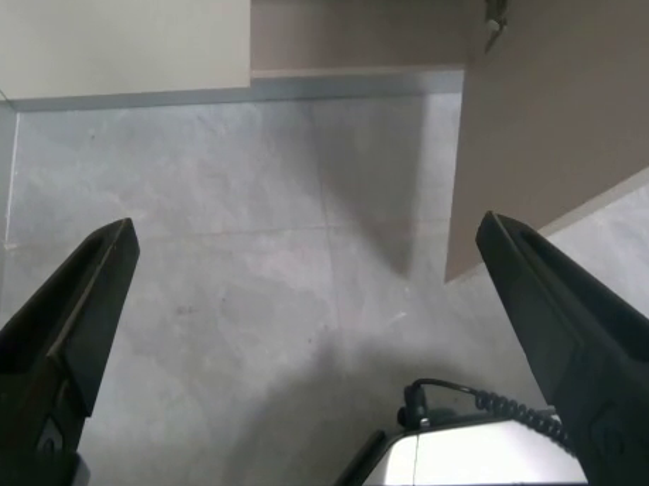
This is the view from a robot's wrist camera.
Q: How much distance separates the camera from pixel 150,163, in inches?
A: 31.4 inches
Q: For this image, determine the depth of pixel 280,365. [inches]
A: 28.5 inches
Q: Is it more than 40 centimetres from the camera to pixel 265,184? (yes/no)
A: yes
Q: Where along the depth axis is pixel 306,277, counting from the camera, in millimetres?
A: 778 millimetres
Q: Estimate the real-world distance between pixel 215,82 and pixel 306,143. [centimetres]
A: 21.2 centimetres
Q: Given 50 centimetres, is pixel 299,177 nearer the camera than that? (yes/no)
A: no
